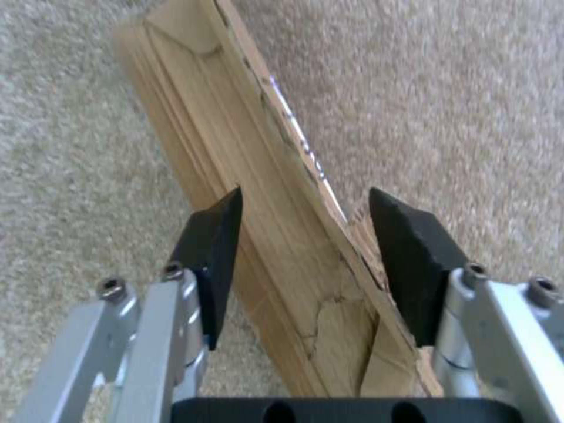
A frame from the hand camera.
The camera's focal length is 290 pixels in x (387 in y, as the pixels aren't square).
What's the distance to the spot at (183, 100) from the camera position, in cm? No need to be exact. about 15 cm
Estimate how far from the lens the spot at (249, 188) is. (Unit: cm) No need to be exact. about 15 cm
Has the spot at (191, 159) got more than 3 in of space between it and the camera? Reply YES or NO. YES
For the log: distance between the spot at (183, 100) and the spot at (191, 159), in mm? about 24 mm
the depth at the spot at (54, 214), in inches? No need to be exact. about 6 in
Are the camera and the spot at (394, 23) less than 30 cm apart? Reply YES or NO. YES
